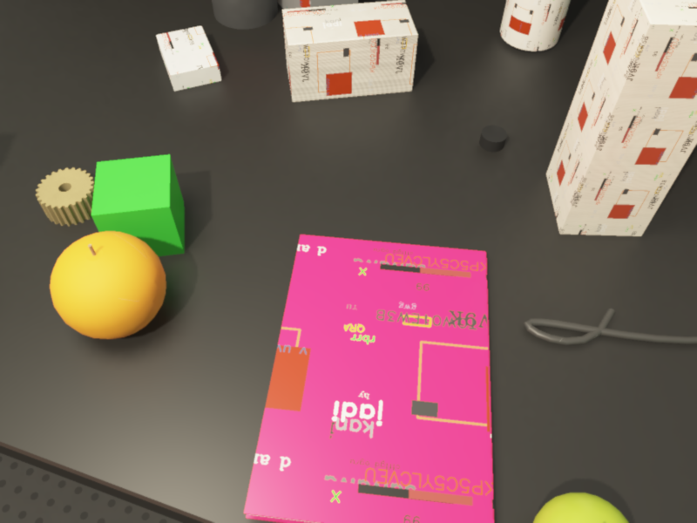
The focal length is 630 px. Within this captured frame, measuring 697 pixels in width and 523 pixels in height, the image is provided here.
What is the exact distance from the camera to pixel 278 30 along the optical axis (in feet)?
2.398

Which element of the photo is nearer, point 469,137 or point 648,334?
point 648,334

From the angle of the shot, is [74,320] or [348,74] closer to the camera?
[74,320]

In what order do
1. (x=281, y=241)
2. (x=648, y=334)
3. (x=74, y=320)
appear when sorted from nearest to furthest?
(x=74, y=320) → (x=648, y=334) → (x=281, y=241)

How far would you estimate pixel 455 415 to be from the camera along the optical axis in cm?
43.4

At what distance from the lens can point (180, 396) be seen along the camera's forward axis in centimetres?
45.3

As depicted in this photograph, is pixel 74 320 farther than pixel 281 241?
No

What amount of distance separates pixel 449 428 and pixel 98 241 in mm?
277

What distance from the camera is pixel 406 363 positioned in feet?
1.503

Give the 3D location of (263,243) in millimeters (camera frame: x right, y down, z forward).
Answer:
(-73, -15, 539)

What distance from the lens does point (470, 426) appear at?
0.429 metres

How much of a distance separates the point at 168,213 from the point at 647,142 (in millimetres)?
364

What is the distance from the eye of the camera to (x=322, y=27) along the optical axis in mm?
615

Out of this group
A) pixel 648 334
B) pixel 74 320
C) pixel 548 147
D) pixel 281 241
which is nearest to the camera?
pixel 74 320

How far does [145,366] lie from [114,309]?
2.23 inches

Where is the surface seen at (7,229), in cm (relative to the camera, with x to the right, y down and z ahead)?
(-29.5, -2.8, 54.5)

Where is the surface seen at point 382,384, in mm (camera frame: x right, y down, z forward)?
(24, 88, 448)

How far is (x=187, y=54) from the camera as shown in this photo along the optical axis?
2.182 feet

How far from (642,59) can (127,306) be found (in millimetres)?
381

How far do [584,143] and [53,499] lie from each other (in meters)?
1.183

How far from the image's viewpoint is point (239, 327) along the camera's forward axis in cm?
48.8

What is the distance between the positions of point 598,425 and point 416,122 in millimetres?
338

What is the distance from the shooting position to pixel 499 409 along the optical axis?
1.474 feet
